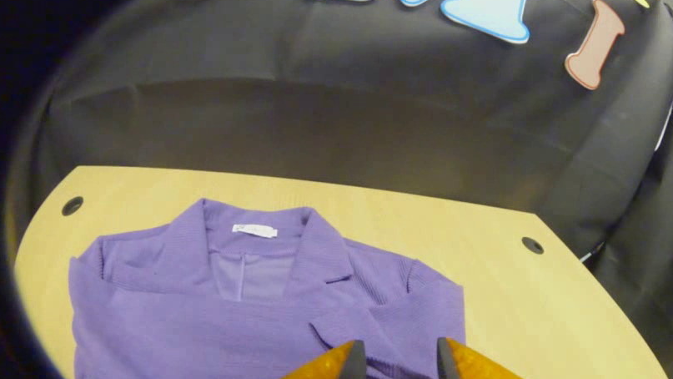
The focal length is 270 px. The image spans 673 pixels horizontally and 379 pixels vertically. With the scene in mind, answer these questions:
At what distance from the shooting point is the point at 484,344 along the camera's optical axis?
0.189m

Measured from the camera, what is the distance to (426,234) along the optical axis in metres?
0.381

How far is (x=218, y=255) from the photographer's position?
0.884 feet

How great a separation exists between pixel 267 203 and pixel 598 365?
1.761 ft

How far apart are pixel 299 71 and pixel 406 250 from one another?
35.1cm

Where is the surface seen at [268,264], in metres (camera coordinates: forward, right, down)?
(0.278, -0.078, 0.089)

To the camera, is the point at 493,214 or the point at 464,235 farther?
the point at 493,214

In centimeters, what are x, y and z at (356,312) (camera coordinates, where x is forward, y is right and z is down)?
(21.6, 1.3, 12.4)

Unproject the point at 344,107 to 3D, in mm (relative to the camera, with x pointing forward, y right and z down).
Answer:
(423, 7, -153)

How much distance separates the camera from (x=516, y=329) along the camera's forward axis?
20.5 centimetres

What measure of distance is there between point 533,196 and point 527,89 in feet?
0.958

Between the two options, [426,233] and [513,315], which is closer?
[513,315]

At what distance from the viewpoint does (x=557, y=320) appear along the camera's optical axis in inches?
8.32

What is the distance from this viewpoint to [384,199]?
466mm

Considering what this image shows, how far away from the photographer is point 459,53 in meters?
0.357

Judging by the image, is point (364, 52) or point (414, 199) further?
point (414, 199)

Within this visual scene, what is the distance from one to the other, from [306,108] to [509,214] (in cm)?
48.1

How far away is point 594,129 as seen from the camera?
0.384 metres

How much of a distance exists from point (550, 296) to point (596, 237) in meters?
0.584

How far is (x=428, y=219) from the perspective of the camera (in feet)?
1.383

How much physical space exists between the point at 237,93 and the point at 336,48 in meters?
0.178
